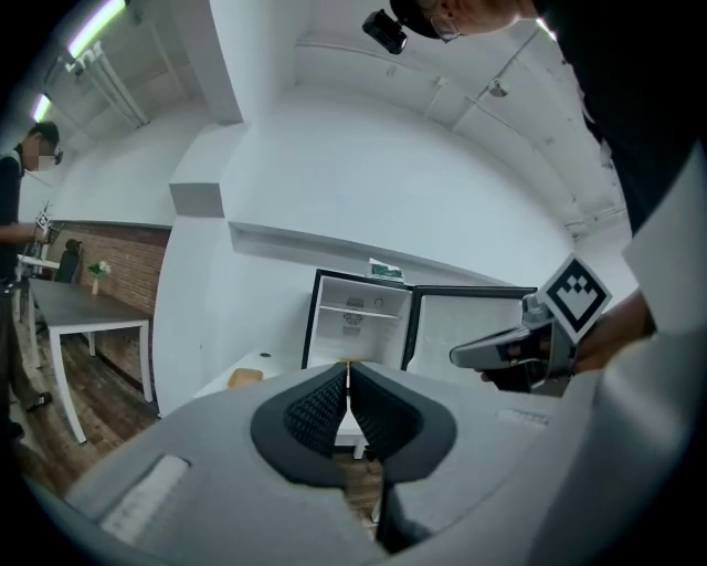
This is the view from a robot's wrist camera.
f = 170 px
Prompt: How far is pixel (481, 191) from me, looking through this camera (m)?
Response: 1.23

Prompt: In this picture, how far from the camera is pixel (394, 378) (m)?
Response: 0.08

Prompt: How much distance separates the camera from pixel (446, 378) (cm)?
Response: 47

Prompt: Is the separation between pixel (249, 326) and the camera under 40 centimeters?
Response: No

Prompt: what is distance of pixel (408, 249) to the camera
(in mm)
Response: 995

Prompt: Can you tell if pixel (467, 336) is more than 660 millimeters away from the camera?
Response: No

